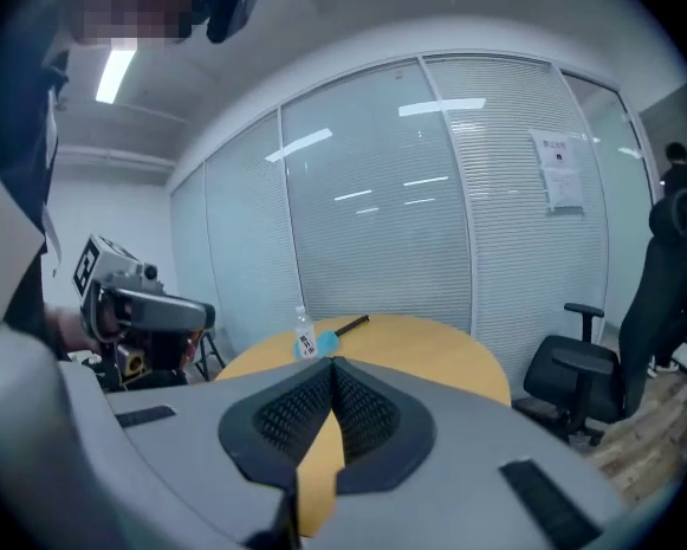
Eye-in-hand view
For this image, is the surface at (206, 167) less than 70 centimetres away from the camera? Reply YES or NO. NO
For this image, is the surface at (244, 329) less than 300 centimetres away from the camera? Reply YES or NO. YES
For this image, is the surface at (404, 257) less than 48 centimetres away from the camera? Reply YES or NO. NO
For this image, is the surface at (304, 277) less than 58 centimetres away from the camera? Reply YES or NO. NO
